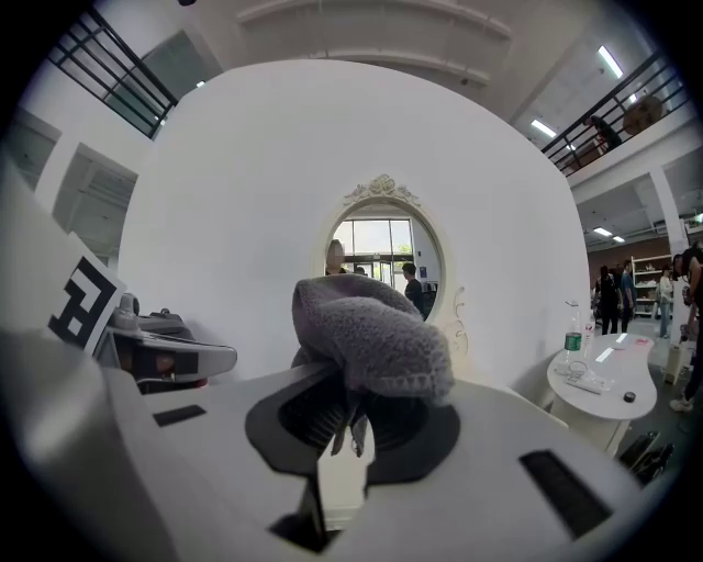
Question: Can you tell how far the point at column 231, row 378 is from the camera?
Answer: 59.3 centimetres or so.

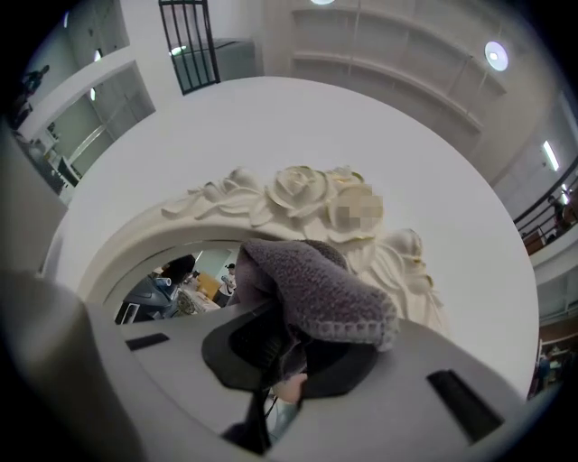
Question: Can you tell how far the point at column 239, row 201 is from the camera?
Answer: 11.4 centimetres or so.

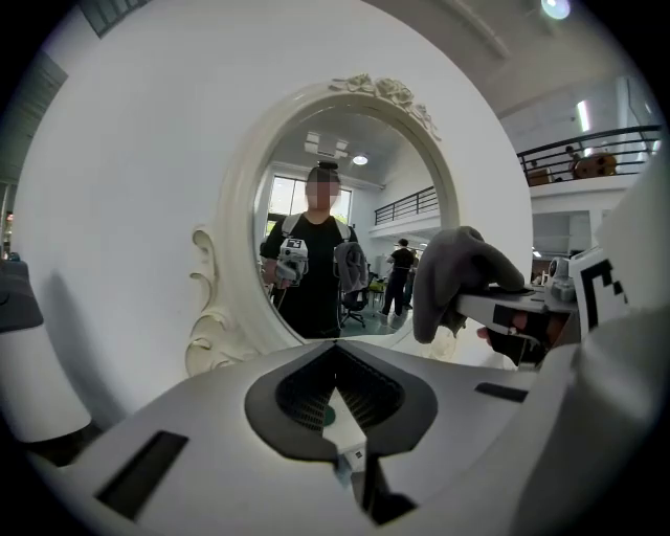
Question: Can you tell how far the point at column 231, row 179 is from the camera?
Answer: 19.0 centimetres or so.

